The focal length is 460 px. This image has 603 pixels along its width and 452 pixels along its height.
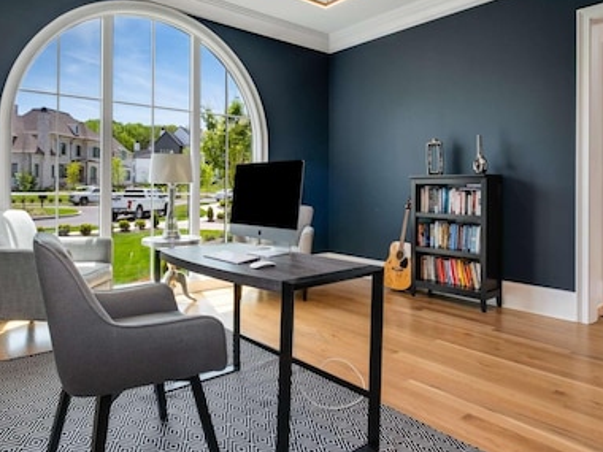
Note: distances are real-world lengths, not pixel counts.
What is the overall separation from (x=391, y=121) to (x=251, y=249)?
3.19 meters

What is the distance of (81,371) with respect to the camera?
4.56ft

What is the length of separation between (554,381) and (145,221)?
3.47 m

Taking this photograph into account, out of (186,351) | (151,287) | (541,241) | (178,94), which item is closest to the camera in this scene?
(186,351)

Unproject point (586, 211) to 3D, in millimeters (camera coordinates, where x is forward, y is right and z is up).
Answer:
(3439, 2153, 116)

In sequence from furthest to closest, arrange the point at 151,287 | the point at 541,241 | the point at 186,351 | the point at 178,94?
the point at 178,94 → the point at 541,241 → the point at 151,287 → the point at 186,351

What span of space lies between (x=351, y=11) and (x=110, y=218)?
3.15m

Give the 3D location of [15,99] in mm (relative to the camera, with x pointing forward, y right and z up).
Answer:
(3459, -2212, 987)

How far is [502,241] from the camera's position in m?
3.98

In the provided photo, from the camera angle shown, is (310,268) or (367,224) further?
(367,224)

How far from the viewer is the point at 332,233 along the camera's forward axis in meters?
5.61

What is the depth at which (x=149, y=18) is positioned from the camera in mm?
4144

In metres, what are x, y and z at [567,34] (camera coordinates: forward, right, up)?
(3.46, 2.08, 1.51)

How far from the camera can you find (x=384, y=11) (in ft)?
15.0

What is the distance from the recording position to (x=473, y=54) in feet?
13.4

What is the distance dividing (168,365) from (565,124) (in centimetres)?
345

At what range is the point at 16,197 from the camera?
3.58 metres

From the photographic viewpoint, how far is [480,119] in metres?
4.09

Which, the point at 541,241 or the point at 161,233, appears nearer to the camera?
the point at 541,241

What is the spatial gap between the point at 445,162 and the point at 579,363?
2201mm

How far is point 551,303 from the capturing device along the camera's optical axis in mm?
3679

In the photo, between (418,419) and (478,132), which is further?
(478,132)

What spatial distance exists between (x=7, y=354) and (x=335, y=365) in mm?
1980
